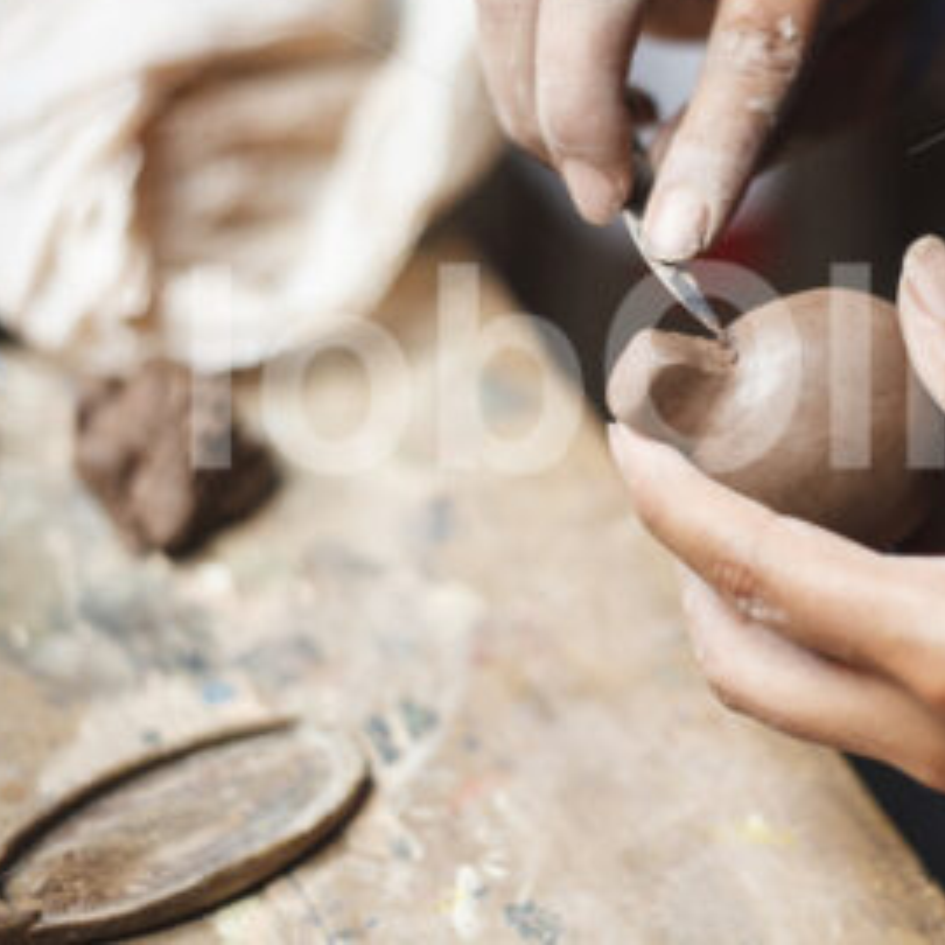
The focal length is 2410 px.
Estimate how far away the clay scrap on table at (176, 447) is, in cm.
48.6
